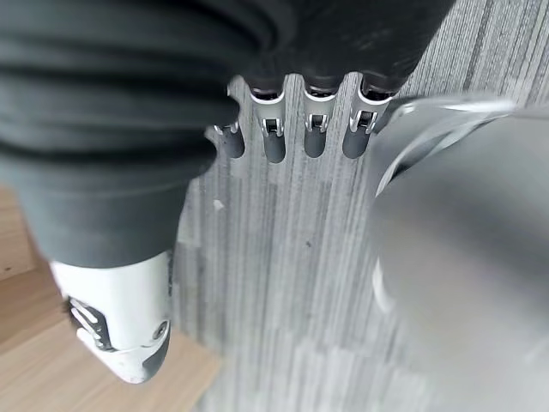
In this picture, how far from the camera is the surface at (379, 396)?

roughly 0.686 meters

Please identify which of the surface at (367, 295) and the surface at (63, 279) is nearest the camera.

the surface at (63, 279)

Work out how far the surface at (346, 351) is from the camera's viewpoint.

roughly 0.680 meters

